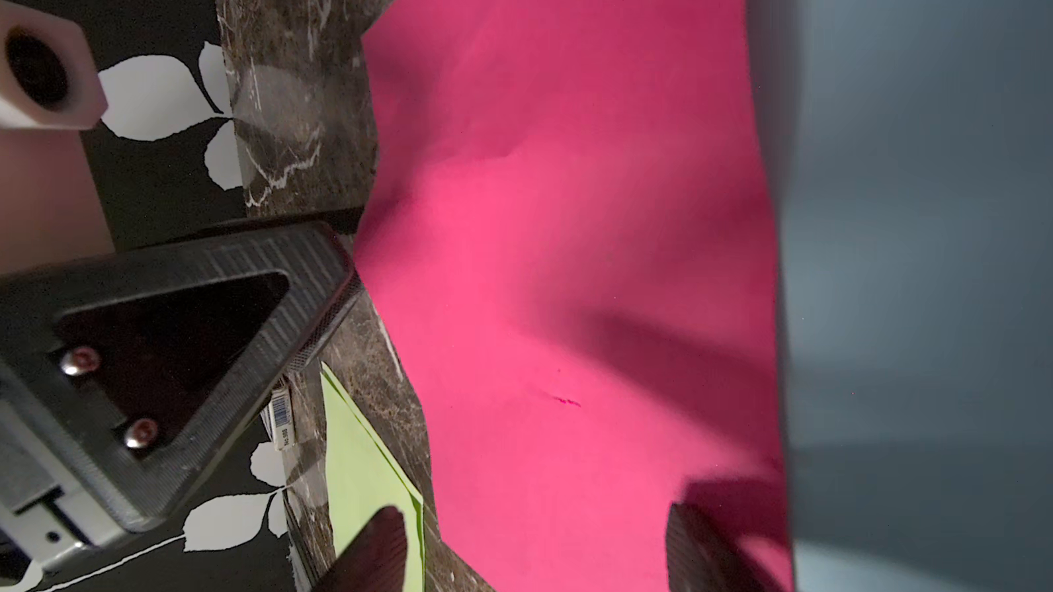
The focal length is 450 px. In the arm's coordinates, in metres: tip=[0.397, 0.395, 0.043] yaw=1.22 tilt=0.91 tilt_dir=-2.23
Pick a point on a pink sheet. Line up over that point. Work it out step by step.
Pink sheet: at (567, 241)
Going straight down, the gripper lands at: (609, 473)
Offset right in the image ≈ -0.013 m
Offset up in the image ≈ 0.053 m
Image right, in the arm's axes = (cos(yaw), sin(yaw)) = (cos(1.22), sin(1.22)) = (0.344, 0.939)
Image up, in the arm's axes = (-sin(yaw), cos(yaw)) = (-0.939, 0.344)
Move = offset right × image right + offset up × image up = -0.013 × (0.344, 0.939) + 0.053 × (-0.939, 0.344) = (-0.054, 0.006) m
Goal = tip + move = (0.397, 0.395) + (-0.054, 0.006) = (0.343, 0.401) m
Distance to move = √((-0.054)² + 0.006²) = 0.054 m
Lined up before moving (within 0.02 m)? 0.054 ≥ 0.02, so no
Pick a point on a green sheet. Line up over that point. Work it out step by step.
Green sheet: at (368, 483)
Going straight down, the gripper lands at: (609, 473)
Offset right in the image ≈ -0.181 m
Offset up in the image ≈ -0.108 m
Image right, in the arm's axes = (cos(yaw), sin(yaw)) = (cos(1.22), sin(1.22)) = (0.344, 0.939)
Image up, in the arm's axes = (-sin(yaw), cos(yaw)) = (-0.939, 0.344)
Move = offset right × image right + offset up × image up = -0.181 × (0.344, 0.939) + (-0.108) × (-0.939, 0.344) = (0.039, -0.207) m
Goal = tip + move = (0.397, 0.395) + (0.039, -0.207) = (0.436, 0.188) m
Distance to move = √(0.039² + (-0.207)²) = 0.211 m
Lined up before moving (within 0.02 m)? 0.211 ≥ 0.02, so no
